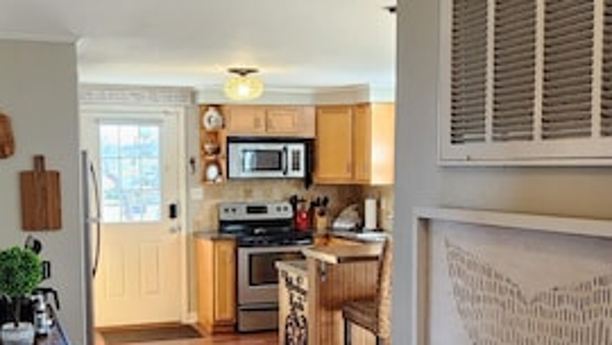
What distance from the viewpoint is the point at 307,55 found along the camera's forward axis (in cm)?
531

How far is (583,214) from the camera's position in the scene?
3.64 feet

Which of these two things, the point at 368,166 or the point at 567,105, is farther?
the point at 368,166

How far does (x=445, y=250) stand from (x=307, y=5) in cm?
243

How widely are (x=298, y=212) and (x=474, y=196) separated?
6.51 meters

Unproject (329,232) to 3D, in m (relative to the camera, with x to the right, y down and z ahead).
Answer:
(0.23, 0.60, 7.80)

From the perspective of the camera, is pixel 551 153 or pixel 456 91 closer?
pixel 551 153

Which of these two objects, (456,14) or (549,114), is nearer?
(549,114)

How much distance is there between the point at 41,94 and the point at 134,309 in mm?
3416

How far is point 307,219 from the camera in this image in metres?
7.82

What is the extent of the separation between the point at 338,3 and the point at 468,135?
2336 mm

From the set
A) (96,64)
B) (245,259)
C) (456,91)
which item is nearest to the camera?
(456,91)

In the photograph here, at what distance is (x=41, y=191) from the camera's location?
4412mm

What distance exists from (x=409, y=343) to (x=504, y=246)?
387 millimetres

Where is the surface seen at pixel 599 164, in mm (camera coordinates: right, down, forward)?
(393, -8, 1074)

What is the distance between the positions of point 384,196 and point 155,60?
3067 millimetres

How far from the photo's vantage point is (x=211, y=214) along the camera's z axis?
7.67 meters

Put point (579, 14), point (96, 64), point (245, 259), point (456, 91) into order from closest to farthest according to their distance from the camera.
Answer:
point (579, 14)
point (456, 91)
point (96, 64)
point (245, 259)

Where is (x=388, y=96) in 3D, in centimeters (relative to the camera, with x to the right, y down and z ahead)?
(76, -68, 739)

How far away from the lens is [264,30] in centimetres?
431

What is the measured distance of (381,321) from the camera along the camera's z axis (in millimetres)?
3981

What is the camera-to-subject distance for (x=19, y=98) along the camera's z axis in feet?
14.5

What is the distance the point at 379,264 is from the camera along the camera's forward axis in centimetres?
436
